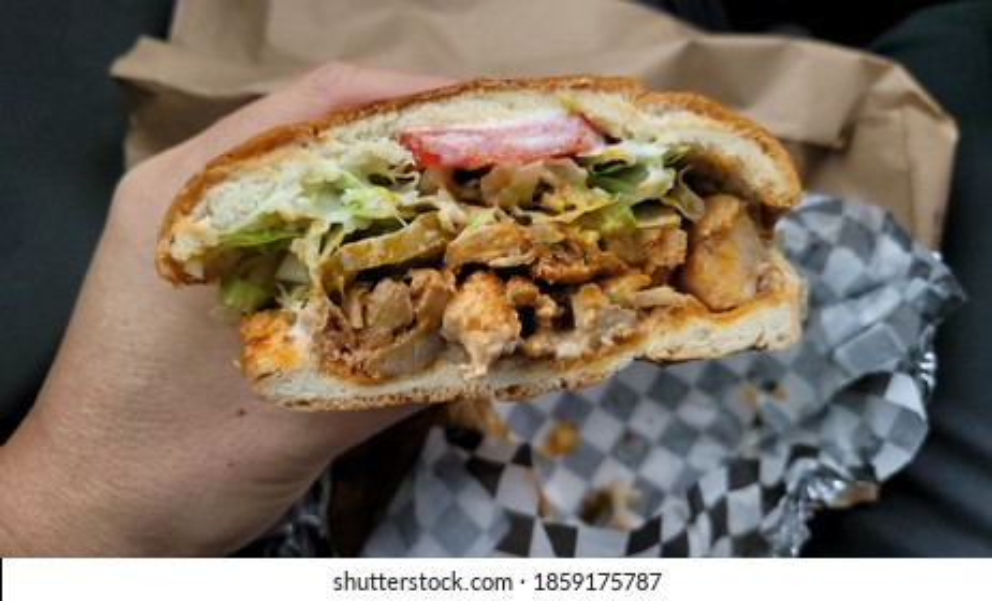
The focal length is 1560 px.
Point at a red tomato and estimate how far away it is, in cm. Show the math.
Position in the image: (501, 142)
Edge pixels: (400, 142), (600, 134)
Span in the image = sqrt((600 - 400)^2 + (142 - 134)^2) = 200 px
Actual span: about 3.9 cm
Depth = focal length * actual span / span in the image = 1560 * 3.9 / 200 = 30.4 cm
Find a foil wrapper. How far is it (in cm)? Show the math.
Position in the image: (694, 428)
Edge pixels: (269, 550), (958, 299)
Span in the image = sqrt((958 - 269)^2 + (550 - 299)^2) = 733 px
Actual span: about 18.7 cm
Depth = focal length * actual span / span in the image = 1560 * 18.7 / 733 = 39.8 cm
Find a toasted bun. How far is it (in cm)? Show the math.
Position in the image: (512, 374)
Edge pixels: (164, 271), (795, 200)
Span in the image = sqrt((795 - 164)^2 + (271 - 200)^2) = 635 px
Actual span: about 12.4 cm
Depth = focal length * actual span / span in the image = 1560 * 12.4 / 635 = 30.5 cm
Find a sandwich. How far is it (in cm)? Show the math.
Position in the image: (492, 239)
Edge pixels: (157, 265), (795, 200)
Span in the image = sqrt((795 - 157)^2 + (265 - 200)^2) = 641 px
Actual span: about 12.5 cm
Depth = focal length * actual span / span in the image = 1560 * 12.5 / 641 = 30.4 cm
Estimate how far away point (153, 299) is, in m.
0.345
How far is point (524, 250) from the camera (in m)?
0.301
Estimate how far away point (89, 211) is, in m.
0.408
